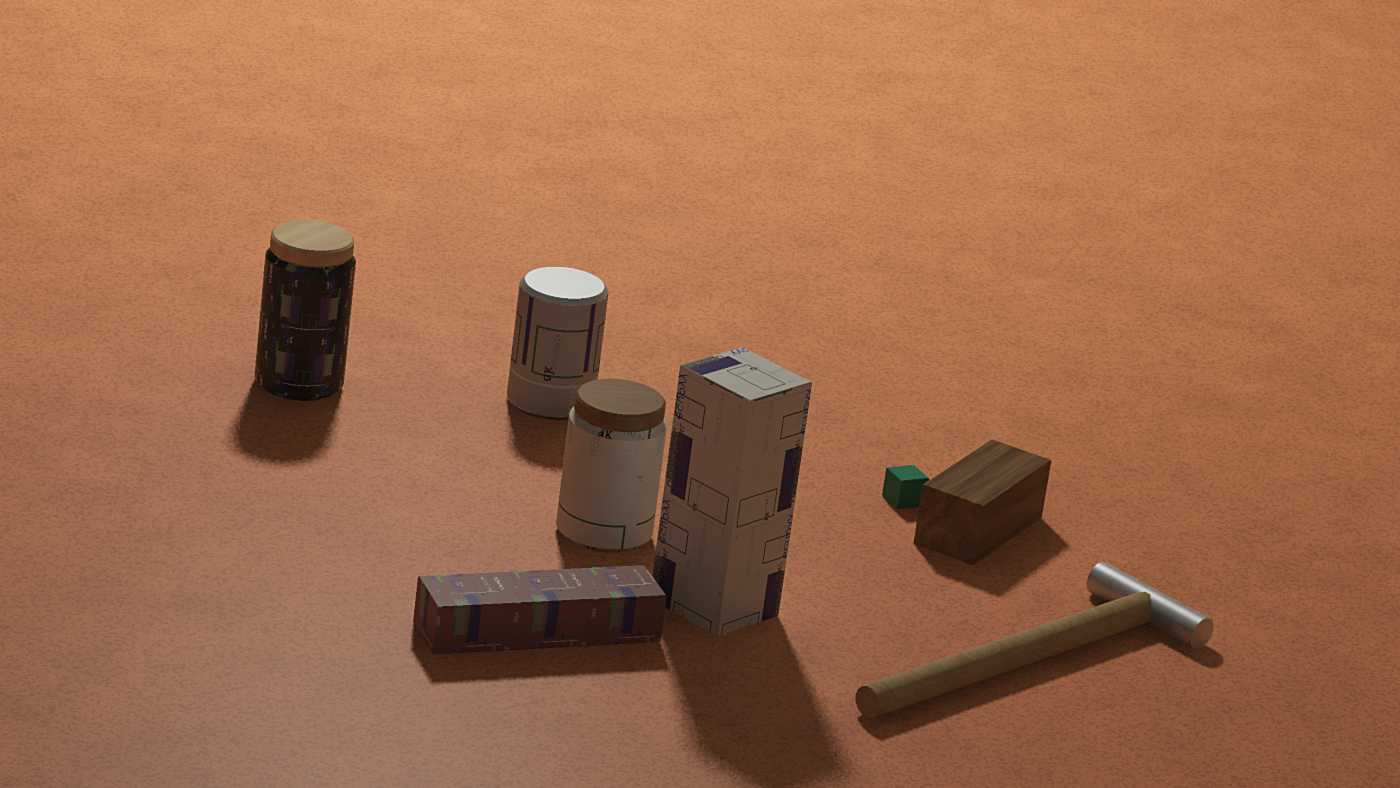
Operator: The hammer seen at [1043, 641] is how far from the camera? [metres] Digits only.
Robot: 3.44
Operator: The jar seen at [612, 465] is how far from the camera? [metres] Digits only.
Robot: 3.50
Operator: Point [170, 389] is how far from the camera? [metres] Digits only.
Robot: 3.72
